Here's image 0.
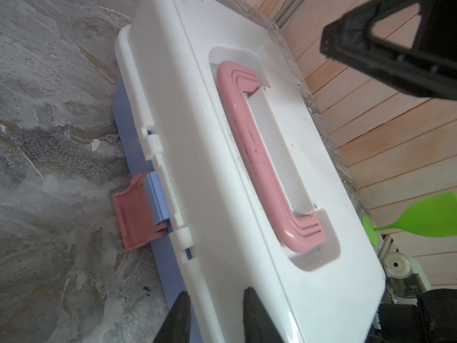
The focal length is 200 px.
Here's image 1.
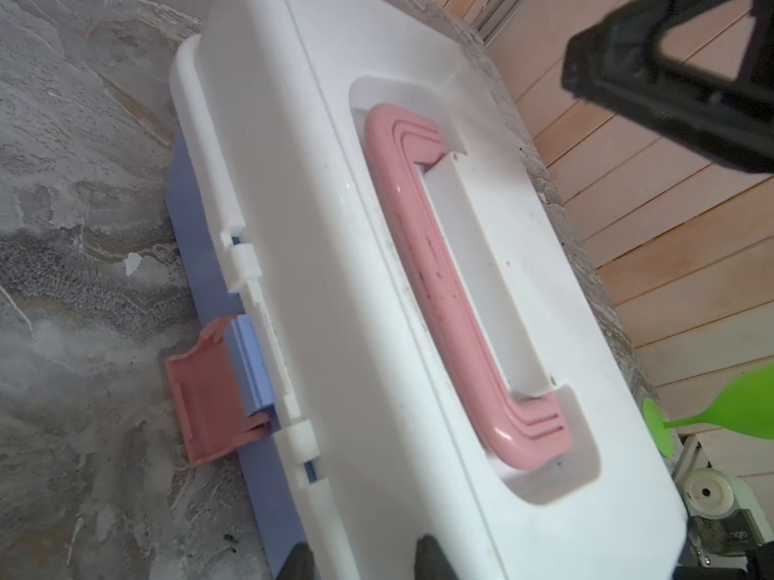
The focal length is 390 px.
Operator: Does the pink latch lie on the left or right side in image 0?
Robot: left
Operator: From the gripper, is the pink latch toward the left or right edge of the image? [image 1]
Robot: left
